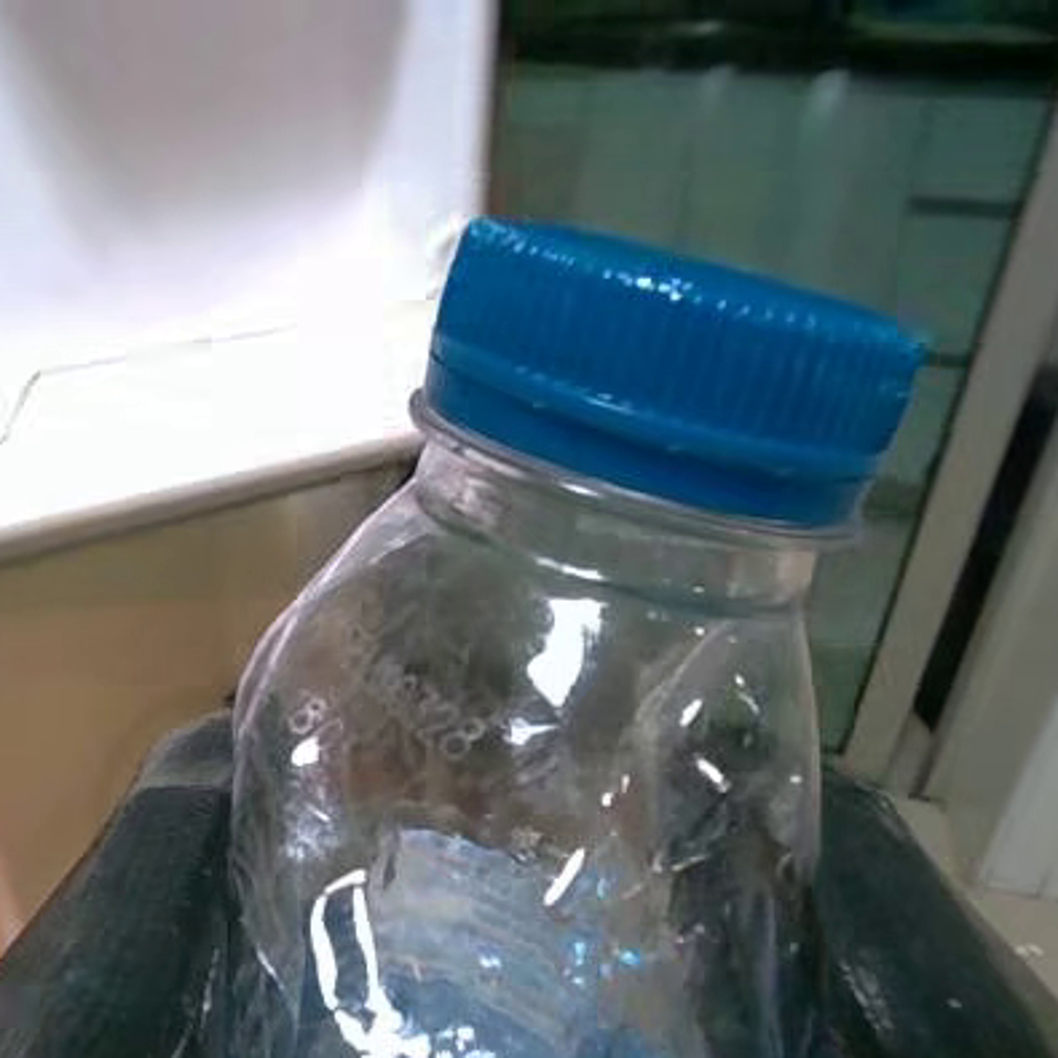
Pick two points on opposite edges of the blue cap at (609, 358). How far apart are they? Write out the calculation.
True span ≈ 3.0 cm
Opposite edges: (436, 311), (894, 436)
Span in the image = √((894 - 436)² + (436 - 311)²) = 475 px
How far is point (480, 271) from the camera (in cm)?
6.8
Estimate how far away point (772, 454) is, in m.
0.062
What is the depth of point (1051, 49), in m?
1.009
